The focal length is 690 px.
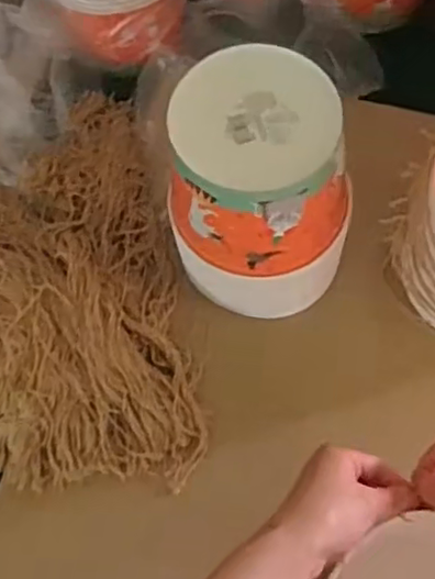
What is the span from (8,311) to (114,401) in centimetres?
12.4

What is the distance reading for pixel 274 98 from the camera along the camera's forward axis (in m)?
0.517

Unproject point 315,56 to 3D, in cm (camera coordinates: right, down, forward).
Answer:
(10.4, -24.8, 70.4)

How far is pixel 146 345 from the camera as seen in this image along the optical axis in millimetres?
673

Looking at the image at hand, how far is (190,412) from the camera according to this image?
0.665m

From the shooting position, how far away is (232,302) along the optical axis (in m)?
0.665

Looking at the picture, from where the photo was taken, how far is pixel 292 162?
48.8 cm

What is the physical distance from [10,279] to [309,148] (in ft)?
1.055

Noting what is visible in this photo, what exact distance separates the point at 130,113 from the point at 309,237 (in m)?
0.318

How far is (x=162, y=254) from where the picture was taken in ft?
2.364

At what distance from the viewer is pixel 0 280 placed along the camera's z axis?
0.663 meters

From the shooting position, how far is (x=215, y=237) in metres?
0.559

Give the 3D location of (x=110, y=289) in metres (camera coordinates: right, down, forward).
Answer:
(-0.101, -0.003, 0.682)

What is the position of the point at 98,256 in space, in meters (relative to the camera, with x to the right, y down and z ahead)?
(-0.116, -0.036, 0.695)

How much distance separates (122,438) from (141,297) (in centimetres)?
13.2

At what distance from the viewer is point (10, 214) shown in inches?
28.40
